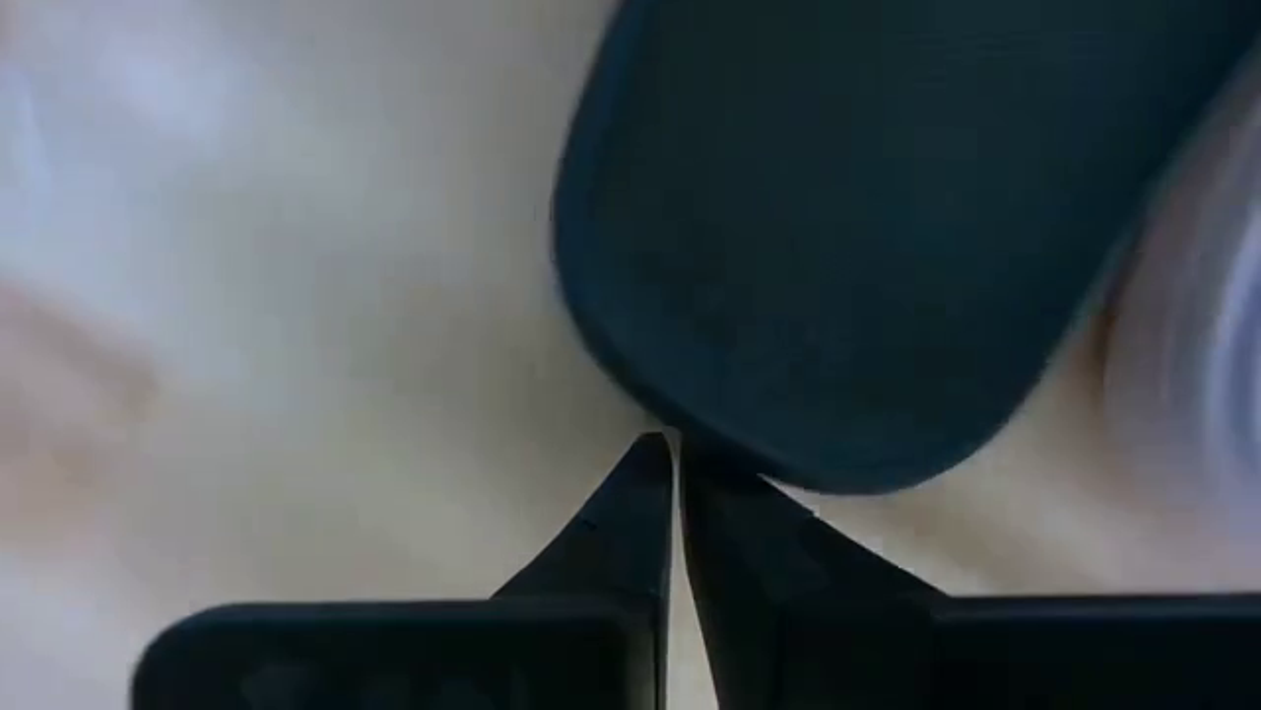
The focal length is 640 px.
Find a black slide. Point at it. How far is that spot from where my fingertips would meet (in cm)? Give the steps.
Where the fingertips would meet: pixel (691, 466), depth ≈ 10.9 cm
Black slide: pixel (860, 168), depth ≈ 10.8 cm
Forward = object depth − fingertip depth = 10.8 − 10.9 = -0.1 cm
Right of the fingertips ≈ 2.8 cm
Down from the fingertips ≈ -5.0 cm
Straight-line distance = √(forward² + right² + down²) = √((-0.1)² + 2.8² + (-5.0)²) = 5.7 cm
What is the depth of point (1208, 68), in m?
0.107
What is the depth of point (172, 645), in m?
0.035
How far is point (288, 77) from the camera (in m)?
0.107
